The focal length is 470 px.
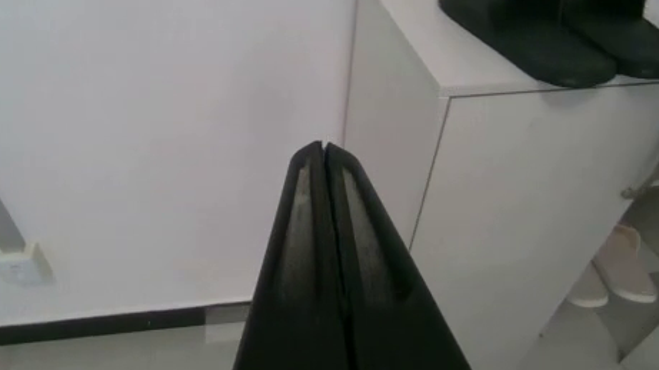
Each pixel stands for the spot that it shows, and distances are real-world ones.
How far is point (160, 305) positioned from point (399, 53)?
0.67 meters

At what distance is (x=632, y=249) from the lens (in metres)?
0.76

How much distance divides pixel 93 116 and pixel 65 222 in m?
0.20

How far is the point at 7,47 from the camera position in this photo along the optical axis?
0.50m

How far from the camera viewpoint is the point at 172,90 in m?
0.57

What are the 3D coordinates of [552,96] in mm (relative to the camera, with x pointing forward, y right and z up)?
(362, 165, 66)

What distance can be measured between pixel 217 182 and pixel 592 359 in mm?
699

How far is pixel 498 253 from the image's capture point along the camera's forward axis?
498mm

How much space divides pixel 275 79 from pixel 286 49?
0.139ft

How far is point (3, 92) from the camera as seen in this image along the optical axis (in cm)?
52.7

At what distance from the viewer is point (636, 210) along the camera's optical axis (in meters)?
0.76

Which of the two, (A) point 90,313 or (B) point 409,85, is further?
(A) point 90,313

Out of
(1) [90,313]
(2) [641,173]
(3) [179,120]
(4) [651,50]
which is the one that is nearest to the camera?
(4) [651,50]

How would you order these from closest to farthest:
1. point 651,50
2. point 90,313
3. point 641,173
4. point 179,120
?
1. point 651,50
2. point 641,173
3. point 179,120
4. point 90,313

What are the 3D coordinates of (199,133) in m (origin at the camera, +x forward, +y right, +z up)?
(0.622, -0.178, 0.071)

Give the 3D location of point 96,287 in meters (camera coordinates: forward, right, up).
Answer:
(0.785, -0.410, -0.181)

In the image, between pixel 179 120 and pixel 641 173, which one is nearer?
pixel 641 173

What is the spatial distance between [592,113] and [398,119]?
15.4cm

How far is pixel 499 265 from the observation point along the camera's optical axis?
515mm

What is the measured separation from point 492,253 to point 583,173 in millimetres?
116

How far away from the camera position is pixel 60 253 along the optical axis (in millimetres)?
714

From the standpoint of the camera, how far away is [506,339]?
0.67 m
